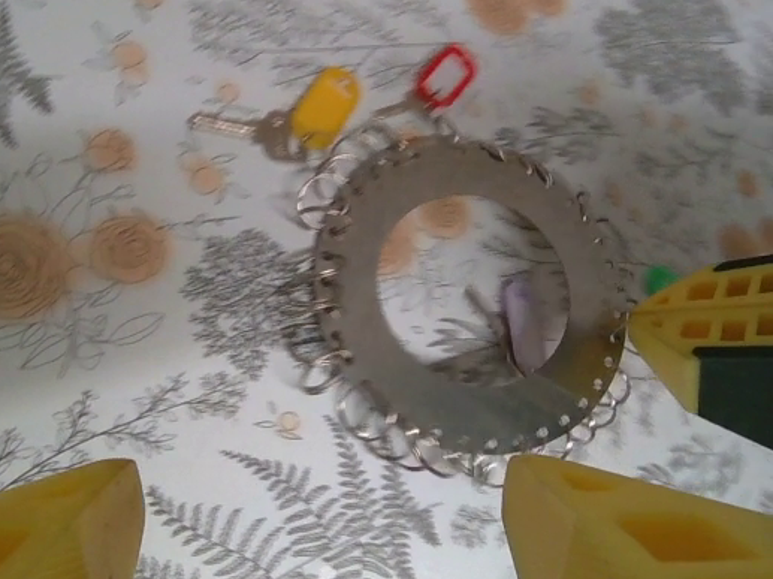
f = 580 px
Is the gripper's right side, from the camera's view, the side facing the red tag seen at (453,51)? Yes.
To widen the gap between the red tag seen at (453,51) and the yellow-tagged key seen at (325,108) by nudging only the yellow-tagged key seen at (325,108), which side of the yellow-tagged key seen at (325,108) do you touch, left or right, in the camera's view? Right.
